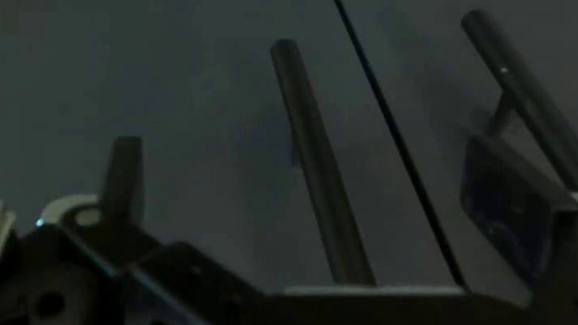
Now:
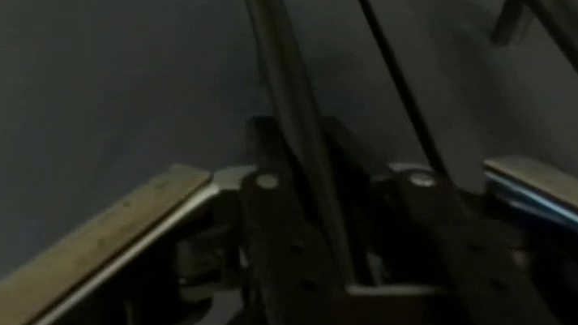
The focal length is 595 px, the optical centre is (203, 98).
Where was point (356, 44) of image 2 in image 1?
[374, 137]
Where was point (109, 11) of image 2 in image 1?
[160, 99]
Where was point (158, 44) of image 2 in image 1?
[204, 131]
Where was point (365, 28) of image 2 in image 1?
[381, 123]
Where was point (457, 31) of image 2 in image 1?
[460, 128]
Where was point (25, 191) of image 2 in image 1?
hidden
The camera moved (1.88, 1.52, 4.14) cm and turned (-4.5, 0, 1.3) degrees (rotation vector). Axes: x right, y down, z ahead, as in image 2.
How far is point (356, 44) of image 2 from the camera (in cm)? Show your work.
Same point in image 1: (374, 137)
Lens distortion: small
Corrected for the turn = (374, 137) rotated by (4.5, 0, -1.3) degrees = (374, 86)
Parallax in y = 86 − 44 = 42 px
Pixels from centre = 86 − 98 = -12 px
Depth = (focal length × move down − pixels from centre × move ahead) / parallax = (595 × 1.52 − (-12) × 4.14) / 42 = (904.4 − (-49.68)) / 42 = 954.08 / 42 = 22.7 cm
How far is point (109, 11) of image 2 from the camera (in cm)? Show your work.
Same point in image 1: (160, 99)
Lens distortion: small
Corrected for the turn = (160, 99) rotated by (4.5, 0, -1.3) degrees = (159, 53)
Parallax in x = 159 − 109 = 50 px
Pixels from centre = 159 − 203 = -44 px
Depth = (focal length × move right − pixels from centre × move ahead) / parallax = (595 × 1.88 − (-44) × 4.14) / 50 = (1118.6 − (-182.16)) / 50 = 1300.76 / 50 = 26.0 cm
